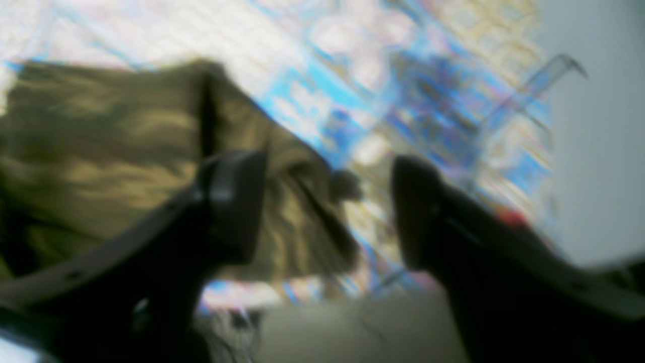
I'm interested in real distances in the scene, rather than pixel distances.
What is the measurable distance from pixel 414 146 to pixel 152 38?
23.6 cm

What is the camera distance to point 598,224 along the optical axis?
0.263 meters

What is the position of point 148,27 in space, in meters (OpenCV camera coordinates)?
(-0.141, -0.125, 0.222)

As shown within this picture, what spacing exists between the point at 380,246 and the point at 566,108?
0.688ft

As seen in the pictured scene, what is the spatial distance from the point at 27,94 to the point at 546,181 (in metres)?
0.445

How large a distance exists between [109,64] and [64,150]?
7.7cm

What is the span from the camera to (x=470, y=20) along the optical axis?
23.4cm

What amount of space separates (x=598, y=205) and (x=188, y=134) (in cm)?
37.6

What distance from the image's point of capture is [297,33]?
8.99 inches

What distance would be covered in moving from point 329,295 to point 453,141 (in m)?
0.181

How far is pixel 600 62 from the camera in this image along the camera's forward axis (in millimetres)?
244

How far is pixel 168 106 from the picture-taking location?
0.700ft

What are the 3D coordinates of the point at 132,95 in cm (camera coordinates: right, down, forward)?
(-14.9, -6.8, 21.6)

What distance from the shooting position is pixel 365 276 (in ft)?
0.857

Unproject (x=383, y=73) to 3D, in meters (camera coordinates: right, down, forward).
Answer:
(0.052, -0.093, 0.235)

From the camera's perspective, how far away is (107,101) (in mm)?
214

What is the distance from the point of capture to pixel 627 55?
244mm

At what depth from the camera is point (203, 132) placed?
0.220m
